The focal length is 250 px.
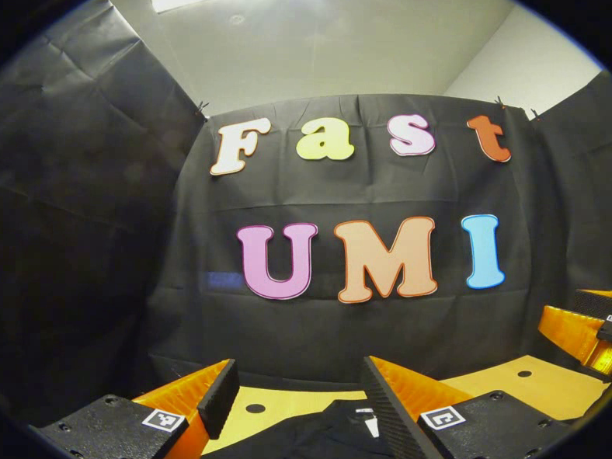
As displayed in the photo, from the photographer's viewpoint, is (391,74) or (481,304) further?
(391,74)

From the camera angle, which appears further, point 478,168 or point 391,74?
point 391,74

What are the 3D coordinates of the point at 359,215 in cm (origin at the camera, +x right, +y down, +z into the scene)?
(17.7, -5.3, 79.3)

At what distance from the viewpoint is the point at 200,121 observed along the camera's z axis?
1.056 m

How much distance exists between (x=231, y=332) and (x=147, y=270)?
411 millimetres

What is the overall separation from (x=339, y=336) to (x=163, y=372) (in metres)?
0.720

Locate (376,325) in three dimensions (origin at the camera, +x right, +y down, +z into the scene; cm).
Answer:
(22.5, 34.3, 70.2)

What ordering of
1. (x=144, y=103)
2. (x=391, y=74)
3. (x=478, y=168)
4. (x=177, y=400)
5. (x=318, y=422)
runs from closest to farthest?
(x=177, y=400), (x=318, y=422), (x=144, y=103), (x=478, y=168), (x=391, y=74)

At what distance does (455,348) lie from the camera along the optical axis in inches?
24.76

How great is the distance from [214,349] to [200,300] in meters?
0.216

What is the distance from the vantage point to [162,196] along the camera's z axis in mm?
856

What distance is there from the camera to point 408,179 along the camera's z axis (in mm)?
789

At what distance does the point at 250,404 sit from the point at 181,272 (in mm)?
606

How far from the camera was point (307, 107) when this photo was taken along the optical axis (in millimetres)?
989

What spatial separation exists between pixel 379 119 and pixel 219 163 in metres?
0.713

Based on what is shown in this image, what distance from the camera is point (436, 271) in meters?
0.705

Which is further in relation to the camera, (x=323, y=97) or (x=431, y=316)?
(x=323, y=97)

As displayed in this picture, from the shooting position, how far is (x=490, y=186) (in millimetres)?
700

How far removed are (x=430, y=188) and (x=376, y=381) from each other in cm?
80.8

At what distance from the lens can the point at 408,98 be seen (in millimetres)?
872

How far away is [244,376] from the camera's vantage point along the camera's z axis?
72.2cm

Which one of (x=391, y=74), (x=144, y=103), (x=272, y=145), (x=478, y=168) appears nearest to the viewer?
(x=144, y=103)

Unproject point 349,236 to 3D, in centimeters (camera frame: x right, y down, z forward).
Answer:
(13.8, 2.5, 77.6)
